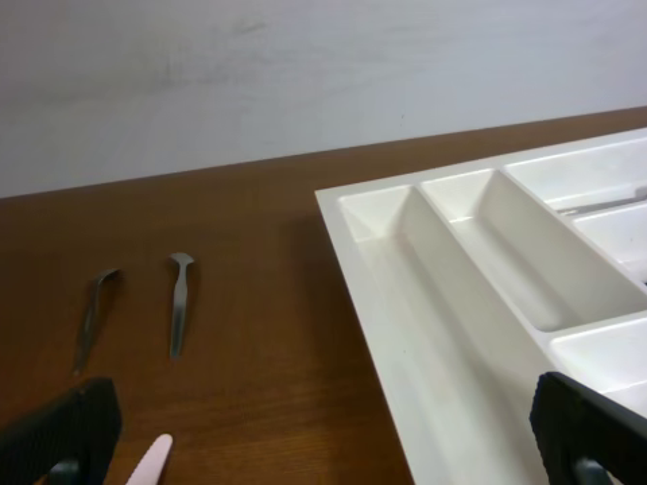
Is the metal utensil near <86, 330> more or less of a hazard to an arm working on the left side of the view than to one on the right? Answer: More
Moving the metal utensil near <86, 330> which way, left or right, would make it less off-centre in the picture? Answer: Right
